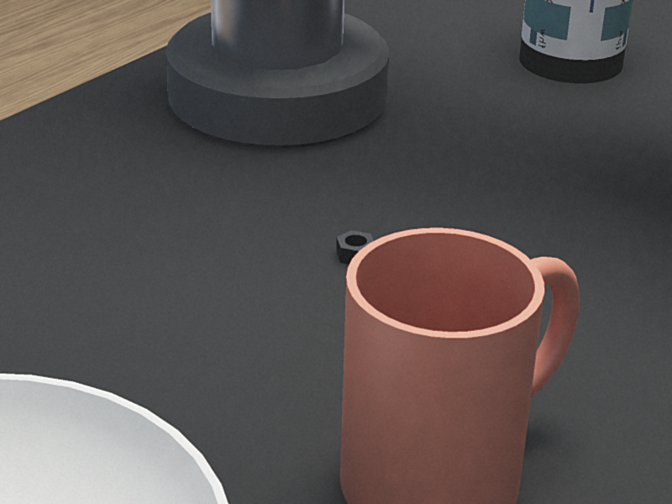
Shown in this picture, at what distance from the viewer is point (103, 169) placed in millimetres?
684

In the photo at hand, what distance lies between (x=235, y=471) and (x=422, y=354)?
4.23 inches

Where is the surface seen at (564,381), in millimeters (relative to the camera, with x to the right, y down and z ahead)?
(92, 52, 544)

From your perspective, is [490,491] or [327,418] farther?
[327,418]

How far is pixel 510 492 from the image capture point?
0.47 meters

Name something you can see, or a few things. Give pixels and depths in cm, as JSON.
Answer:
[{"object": "mug", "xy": [445, 384], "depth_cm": 42.8}]

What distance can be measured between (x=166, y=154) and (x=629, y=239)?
9.40 inches

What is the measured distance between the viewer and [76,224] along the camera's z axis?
0.64 meters

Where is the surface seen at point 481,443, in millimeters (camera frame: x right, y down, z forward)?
(48, 63, 445)

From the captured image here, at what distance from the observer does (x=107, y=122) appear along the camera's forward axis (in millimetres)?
728

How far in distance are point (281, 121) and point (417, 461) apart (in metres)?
0.29

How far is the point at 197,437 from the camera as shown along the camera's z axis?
0.51 metres

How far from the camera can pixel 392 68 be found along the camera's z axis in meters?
0.79

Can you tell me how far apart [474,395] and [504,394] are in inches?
0.48

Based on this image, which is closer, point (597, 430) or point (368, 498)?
point (368, 498)

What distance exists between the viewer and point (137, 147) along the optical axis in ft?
2.31

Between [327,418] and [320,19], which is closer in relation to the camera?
[327,418]

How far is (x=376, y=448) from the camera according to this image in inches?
17.80
